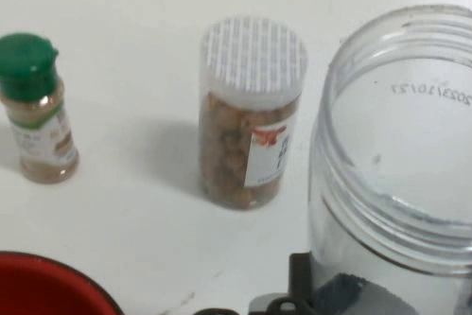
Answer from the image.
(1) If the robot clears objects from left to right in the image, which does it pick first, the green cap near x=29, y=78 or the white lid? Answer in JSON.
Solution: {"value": "the green cap"}
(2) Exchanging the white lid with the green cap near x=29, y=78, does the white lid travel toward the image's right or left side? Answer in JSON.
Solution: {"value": "left"}
